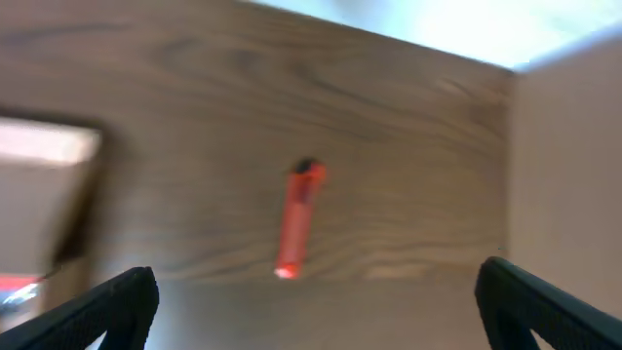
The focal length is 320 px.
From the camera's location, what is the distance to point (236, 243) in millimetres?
381

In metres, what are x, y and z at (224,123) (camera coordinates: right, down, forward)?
(-0.105, -0.063, 0.384)

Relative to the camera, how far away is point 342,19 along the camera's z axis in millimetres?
433

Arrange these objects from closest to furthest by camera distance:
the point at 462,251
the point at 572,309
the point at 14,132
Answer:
the point at 572,309
the point at 14,132
the point at 462,251

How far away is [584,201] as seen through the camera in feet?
1.430

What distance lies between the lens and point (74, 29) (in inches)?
13.17

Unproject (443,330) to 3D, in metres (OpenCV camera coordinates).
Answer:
(0.199, 0.235, 0.475)

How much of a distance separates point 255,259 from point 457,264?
31.5 centimetres

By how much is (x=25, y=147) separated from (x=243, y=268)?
259mm

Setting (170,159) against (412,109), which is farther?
(412,109)

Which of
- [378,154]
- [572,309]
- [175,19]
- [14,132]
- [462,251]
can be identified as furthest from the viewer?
[462,251]

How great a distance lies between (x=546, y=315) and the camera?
69mm

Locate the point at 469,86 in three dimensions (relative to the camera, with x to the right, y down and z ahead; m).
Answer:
(0.262, -0.147, 0.523)

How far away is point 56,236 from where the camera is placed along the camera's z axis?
0.318 m

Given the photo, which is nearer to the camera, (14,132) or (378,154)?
(14,132)

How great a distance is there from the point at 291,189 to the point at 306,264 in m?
0.099

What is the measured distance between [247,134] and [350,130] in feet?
0.471

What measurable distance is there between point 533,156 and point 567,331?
1.764ft

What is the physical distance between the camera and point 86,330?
0.065 metres

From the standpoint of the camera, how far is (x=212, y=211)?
374 mm

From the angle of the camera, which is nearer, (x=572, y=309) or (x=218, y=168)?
(x=572, y=309)

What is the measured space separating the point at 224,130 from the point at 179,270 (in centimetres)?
17.1

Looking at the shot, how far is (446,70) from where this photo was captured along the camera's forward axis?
50.7cm
